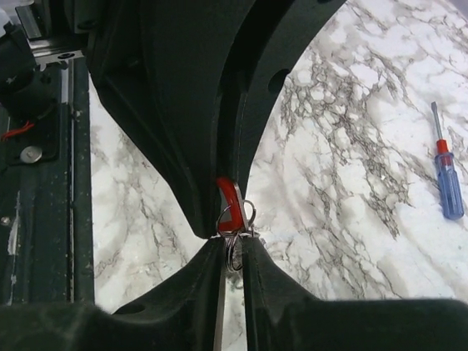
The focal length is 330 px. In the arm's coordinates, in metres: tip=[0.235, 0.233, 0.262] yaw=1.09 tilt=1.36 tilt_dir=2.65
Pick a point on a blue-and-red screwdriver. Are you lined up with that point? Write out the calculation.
Blue-and-red screwdriver: pixel (448, 178)
Spot straight below the gripper: (233, 245)
Offset right in the image: about 0.288 m
Offset up in the image: about 0.179 m
Image right, in the arm's axes = (cos(yaw), sin(yaw)) = (cos(1.09), sin(1.09)) = (0.462, 0.887)
Image up, in the arm's axes = (-sin(yaw), cos(yaw)) = (-0.887, 0.462)
Move = offset right * image right + offset up * image up = 0.288 * (0.462, 0.887) + 0.179 * (-0.887, 0.462) = (-0.026, 0.338) m
Target = tip + move = (0.235, 0.233) + (-0.026, 0.338) = (0.209, 0.571) m
Distance to move = sqrt((-0.026)^2 + 0.338^2) = 0.339 m
Lined up (within 0.02 m)? 0.339 >= 0.02, so no
